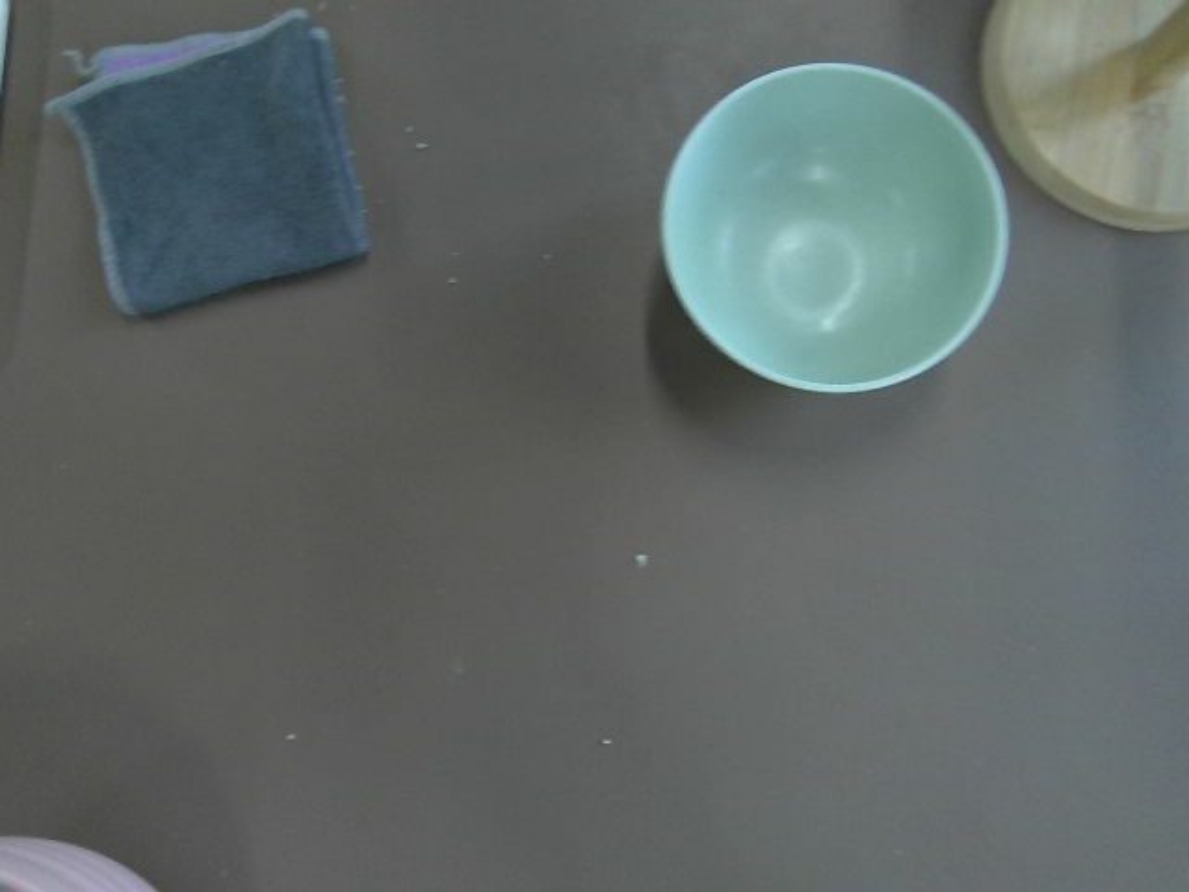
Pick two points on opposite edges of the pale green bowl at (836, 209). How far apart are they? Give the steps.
Actual size ≈ 13.5 cm
Opposite edges: (662, 227), (1007, 227)
Apparent size = 1007 − 662 = 345 px
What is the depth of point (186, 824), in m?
0.394
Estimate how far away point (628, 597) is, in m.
0.389
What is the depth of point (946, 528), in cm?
38.3
